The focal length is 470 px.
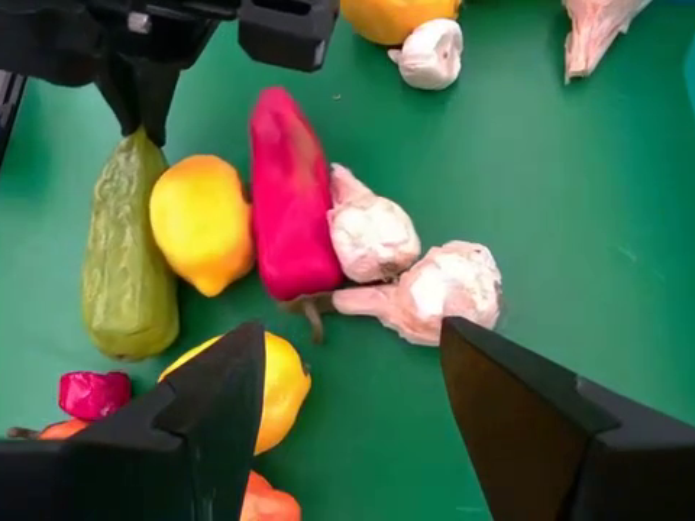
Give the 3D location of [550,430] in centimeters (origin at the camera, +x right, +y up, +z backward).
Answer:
(2.8, -2.4, -6.7)

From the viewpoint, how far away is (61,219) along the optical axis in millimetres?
275

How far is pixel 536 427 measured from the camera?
0.071 meters

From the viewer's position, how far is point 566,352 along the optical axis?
19.7cm

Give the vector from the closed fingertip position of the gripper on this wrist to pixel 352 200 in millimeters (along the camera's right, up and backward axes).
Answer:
(1, 45, -98)

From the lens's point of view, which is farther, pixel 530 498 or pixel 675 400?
pixel 675 400

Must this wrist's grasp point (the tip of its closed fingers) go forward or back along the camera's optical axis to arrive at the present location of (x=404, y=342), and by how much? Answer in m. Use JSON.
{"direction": "forward", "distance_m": 0.101}

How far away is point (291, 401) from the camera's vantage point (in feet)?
0.598

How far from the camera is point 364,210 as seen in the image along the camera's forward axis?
0.201 meters

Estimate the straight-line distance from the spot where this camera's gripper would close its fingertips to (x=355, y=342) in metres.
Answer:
0.106

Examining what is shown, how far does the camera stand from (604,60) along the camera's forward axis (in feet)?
0.781

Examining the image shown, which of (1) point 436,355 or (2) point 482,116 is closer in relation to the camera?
(1) point 436,355

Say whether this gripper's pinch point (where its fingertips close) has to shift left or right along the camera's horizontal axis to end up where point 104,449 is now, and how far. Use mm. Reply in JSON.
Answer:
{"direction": "left", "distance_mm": 21}

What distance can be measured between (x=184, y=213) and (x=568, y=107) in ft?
0.616

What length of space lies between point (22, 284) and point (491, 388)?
285 millimetres

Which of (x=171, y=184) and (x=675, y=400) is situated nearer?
(x=675, y=400)

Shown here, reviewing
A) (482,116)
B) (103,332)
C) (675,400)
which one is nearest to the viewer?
(675,400)

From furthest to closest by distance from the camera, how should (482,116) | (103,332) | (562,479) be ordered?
(482,116), (103,332), (562,479)

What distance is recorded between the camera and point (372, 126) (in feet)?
0.827

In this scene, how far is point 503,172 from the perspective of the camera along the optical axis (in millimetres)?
228

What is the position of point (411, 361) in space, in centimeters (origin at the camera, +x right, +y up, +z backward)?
(2.7, -4.4, -20.7)

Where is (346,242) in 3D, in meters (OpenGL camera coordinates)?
(-0.001, 0.008, -0.198)

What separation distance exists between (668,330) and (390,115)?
6.20 inches

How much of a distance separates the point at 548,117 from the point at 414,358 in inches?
5.20

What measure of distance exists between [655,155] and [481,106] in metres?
0.079

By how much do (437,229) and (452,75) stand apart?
8.1 centimetres

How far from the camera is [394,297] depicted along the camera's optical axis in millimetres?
195
